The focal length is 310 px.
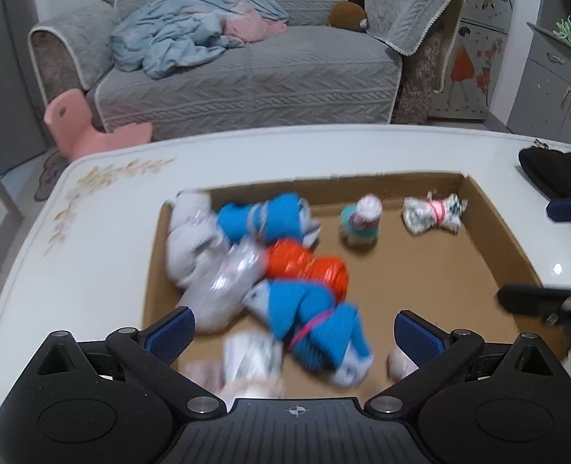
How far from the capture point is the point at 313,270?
0.242m

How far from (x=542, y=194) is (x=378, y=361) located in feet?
1.272

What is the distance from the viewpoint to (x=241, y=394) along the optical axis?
0.575 ft

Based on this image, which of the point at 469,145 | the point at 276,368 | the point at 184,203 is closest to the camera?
the point at 276,368

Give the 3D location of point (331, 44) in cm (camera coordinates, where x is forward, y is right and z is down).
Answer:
(104.7, 16.9, -73.0)

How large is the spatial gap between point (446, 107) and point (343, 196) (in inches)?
54.68

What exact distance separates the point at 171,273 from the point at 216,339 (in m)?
0.065

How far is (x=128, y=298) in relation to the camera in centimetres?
27.2

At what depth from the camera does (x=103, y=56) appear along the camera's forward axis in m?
0.986

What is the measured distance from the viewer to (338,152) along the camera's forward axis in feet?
1.368

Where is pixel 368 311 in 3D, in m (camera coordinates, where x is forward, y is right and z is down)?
(0.253, 0.071, 0.067)

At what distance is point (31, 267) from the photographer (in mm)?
298

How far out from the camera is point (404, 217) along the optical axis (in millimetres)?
315

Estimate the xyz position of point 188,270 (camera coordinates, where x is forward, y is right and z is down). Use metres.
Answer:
(0.234, -0.076, 0.029)

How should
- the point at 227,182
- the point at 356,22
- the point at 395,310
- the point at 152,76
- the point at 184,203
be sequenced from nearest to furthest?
the point at 395,310 < the point at 184,203 < the point at 227,182 < the point at 152,76 < the point at 356,22

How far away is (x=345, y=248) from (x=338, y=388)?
13.4 centimetres

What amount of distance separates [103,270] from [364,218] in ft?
0.889

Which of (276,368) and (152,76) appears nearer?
(276,368)

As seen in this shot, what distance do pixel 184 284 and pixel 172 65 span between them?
0.971m

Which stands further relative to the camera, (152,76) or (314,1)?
(314,1)

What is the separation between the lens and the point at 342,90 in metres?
1.048

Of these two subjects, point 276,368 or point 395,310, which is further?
point 395,310

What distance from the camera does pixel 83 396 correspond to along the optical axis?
54 mm
